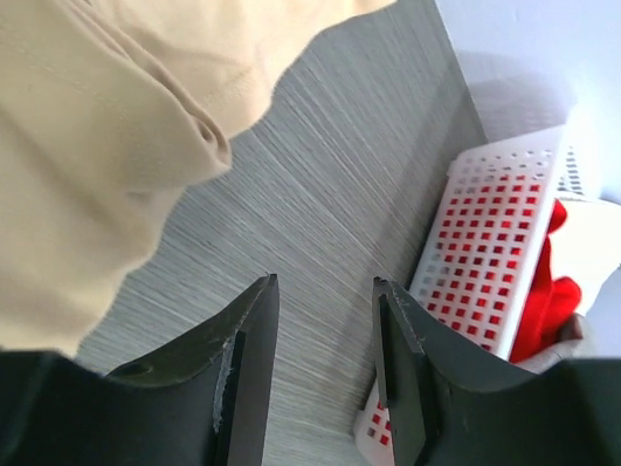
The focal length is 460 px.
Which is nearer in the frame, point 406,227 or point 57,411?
point 57,411

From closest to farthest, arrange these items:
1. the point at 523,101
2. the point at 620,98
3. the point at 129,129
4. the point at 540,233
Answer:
1. the point at 129,129
2. the point at 540,233
3. the point at 620,98
4. the point at 523,101

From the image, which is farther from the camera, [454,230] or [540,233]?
[454,230]

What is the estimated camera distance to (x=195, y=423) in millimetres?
62

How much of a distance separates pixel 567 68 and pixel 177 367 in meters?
0.392

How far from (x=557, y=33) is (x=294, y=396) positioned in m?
0.326

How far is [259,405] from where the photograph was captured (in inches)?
4.32

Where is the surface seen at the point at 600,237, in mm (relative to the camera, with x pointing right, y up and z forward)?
(292, -4, 441)

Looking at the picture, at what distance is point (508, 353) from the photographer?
0.290 m

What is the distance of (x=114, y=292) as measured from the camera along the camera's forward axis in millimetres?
174

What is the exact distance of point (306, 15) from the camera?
0.243m

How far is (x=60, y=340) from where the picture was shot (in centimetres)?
17.1

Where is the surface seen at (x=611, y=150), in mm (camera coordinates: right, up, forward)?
(279, 77, 408)

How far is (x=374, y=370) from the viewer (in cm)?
37.5

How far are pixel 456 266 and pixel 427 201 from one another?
72mm

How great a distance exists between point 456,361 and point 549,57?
36.0 centimetres

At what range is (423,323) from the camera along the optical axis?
101mm

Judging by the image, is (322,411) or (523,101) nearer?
(322,411)

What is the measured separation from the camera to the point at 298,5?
9.27 inches

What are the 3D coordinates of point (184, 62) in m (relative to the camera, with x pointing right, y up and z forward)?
(-0.049, 0.067, 0.182)

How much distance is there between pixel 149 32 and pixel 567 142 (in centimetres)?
30.1

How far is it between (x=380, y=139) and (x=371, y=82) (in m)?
0.041

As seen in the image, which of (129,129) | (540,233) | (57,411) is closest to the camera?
(57,411)
